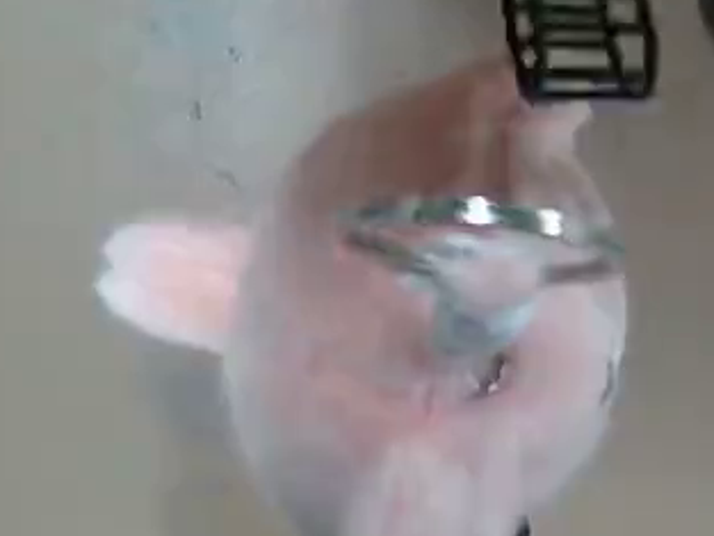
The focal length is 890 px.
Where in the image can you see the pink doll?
[425,400]

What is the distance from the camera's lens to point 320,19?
38.7cm

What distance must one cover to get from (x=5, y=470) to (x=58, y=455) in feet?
0.100

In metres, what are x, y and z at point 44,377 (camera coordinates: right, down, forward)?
(-0.156, 0.056, 0.473)

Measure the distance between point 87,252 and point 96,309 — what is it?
1.21 inches

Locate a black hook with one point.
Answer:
[575,7]

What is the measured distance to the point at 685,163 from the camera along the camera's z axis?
0.408m

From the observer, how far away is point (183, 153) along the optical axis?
417 mm

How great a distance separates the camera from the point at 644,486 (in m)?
0.496

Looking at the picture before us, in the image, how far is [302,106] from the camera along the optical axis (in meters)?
0.405

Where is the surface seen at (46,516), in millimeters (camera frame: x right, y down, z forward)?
(-169, 137, 514)

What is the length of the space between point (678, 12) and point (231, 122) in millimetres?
206

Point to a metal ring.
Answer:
(473, 217)

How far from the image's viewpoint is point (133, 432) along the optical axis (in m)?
0.487

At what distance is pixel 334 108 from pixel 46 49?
12.3cm

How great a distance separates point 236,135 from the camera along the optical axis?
412mm

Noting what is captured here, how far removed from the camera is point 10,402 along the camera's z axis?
481mm
